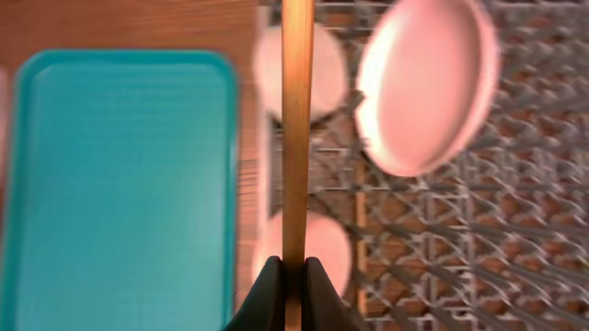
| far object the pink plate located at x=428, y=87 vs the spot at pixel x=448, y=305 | spot at pixel x=448, y=305 |
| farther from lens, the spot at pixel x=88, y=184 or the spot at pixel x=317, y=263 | spot at pixel x=88, y=184 |
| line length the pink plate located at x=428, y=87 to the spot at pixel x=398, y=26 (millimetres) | 83 |
